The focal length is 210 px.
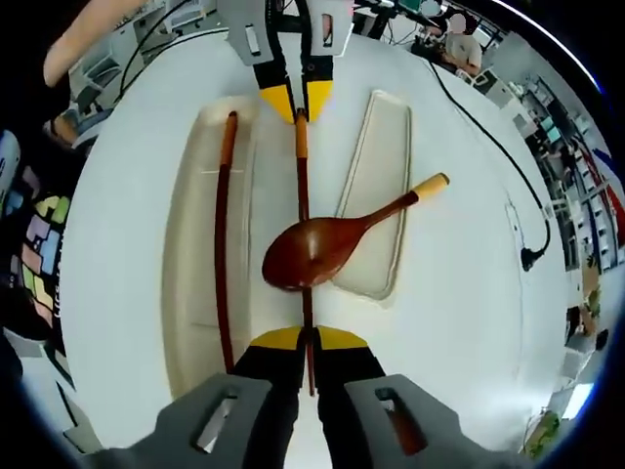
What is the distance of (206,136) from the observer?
149 millimetres

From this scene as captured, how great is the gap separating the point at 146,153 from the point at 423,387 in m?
0.318

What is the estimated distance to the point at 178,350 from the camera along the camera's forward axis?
9.9cm

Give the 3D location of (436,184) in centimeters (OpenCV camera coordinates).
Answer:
(11.2, -4.4, 15.5)

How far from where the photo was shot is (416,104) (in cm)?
22.2

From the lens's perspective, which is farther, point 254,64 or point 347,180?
point 347,180

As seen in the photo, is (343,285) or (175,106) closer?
(343,285)

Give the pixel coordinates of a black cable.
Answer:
[500, 148]

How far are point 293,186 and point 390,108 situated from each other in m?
0.167

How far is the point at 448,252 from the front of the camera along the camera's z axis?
155mm

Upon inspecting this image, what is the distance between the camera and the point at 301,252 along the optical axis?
4.79 inches

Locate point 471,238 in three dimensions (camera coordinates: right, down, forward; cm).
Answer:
(16.8, 0.6, 16.6)

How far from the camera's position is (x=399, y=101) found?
0.701ft

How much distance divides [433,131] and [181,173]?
0.930 ft

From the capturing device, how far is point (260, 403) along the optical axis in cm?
4.5

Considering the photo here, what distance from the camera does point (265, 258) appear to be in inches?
4.98

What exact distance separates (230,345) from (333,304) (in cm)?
7.1
